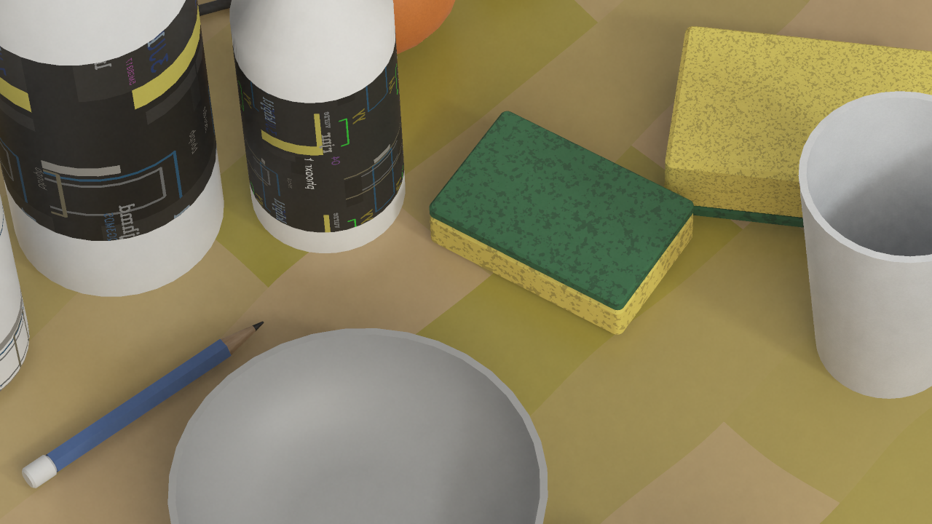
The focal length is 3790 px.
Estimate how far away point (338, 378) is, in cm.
150.8
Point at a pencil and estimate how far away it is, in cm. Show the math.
Pixel: (134, 407)
Endpoints: (25, 480), (263, 322)
Span in pixels = √((263 - 25)² + (480 - 322)²) = 286 px
True span ≈ 11.8 cm
Distance from the camera = focal length × true span / span in pixels = 3790 × 11.8 / 286 = 156.4 cm
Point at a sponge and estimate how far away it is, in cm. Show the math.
Pixel: (561, 222)
Endpoints: (458, 168), (665, 273)
Span in pixels = √((665 - 458)² + (273 - 168)²) = 232 px
True span ≈ 9.6 cm
Distance from the camera = focal length × true span / span in pixels = 3790 × 9.6 / 232 = 156.8 cm
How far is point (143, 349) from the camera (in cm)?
154.3
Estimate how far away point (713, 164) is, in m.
1.546
